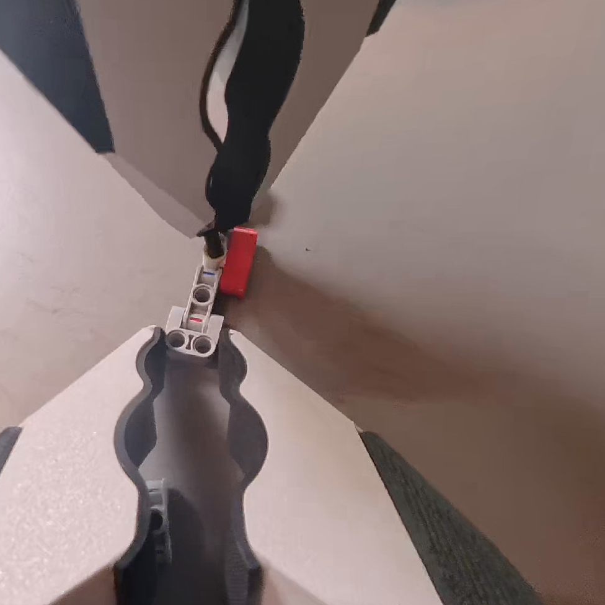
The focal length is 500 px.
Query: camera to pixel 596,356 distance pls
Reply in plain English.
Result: Along the camera's viewing axis, pixel 596,356 is 178 mm out.
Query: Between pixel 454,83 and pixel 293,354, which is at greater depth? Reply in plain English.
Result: In terms of distance to the camera, between pixel 454,83 and pixel 293,354 the larger belongs to pixel 454,83.
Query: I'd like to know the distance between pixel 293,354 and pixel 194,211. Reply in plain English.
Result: Between pixel 293,354 and pixel 194,211, the distance is 55 mm.
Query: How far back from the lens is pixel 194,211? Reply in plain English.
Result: Pixel 194,211 has a depth from the camera of 127 mm.
